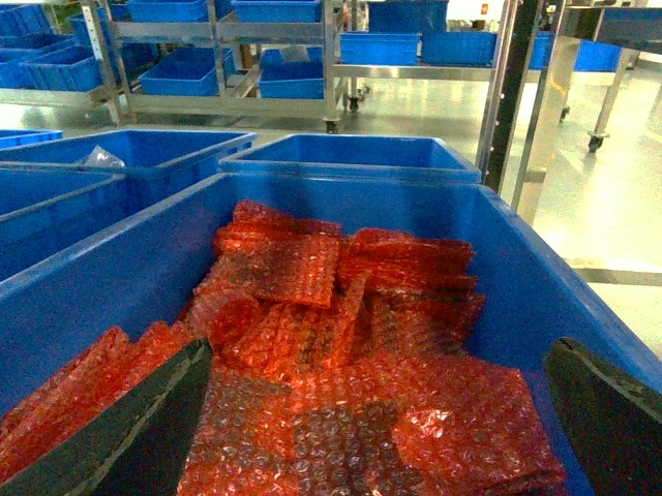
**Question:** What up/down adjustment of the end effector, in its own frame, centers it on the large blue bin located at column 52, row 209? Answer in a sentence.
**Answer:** The up/down move of the end effector in its own frame that lines it up with the large blue bin located at column 52, row 209 is 4.0 inches down.

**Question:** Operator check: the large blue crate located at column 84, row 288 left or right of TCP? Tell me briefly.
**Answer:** Left, that's it.

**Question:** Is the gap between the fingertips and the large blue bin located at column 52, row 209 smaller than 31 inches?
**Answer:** yes

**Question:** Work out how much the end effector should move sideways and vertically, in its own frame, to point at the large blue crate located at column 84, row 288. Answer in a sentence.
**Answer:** You'd move 7.4 inches to the left and 3.7 inches down.

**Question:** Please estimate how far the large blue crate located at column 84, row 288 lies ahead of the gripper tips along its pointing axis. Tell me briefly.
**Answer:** 6.3 inches from the fingertips.

